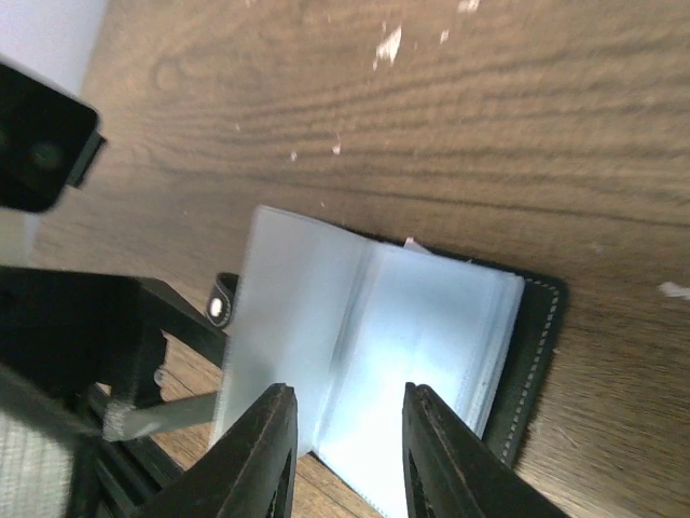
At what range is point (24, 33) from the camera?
54.2cm

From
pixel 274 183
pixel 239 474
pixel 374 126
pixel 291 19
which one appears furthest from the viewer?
pixel 291 19

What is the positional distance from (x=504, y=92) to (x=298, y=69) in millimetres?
138

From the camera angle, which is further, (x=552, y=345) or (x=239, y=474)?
(x=552, y=345)

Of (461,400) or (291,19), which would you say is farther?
(291,19)

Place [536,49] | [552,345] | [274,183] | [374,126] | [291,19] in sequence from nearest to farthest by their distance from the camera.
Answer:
[552,345] → [536,49] → [374,126] → [274,183] → [291,19]

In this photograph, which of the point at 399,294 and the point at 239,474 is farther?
the point at 399,294

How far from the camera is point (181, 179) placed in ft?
1.057

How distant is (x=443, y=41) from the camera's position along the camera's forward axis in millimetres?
195

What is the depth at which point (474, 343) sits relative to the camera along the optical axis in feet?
0.473

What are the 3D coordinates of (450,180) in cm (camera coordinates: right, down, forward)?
(4.5, -3.3, 17.8)

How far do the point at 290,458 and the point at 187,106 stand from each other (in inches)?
12.85

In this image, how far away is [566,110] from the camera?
6.05 inches

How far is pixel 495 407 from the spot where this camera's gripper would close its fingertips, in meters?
0.069

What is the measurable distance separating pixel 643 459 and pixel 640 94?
115mm

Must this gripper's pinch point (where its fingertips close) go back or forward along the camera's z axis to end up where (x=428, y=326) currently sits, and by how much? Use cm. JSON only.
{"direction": "forward", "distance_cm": 6.1}

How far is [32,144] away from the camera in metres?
0.132

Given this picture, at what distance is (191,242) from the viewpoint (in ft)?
0.968

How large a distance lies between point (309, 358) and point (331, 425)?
0.033 m

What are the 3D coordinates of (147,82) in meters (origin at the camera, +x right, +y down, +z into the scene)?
(-0.190, -0.171, 0.406)

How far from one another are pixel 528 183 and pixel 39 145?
16.9 centimetres

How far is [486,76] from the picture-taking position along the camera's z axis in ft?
0.582

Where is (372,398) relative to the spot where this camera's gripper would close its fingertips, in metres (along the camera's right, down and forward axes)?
(0.010, 0.020, 0.070)

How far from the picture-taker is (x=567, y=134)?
15.2 centimetres

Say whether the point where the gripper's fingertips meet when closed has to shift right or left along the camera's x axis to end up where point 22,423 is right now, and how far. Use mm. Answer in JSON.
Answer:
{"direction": "left", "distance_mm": 58}

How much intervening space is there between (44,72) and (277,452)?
0.684m

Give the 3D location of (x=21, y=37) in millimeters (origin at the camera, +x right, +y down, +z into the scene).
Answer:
(-416, -286, 540)
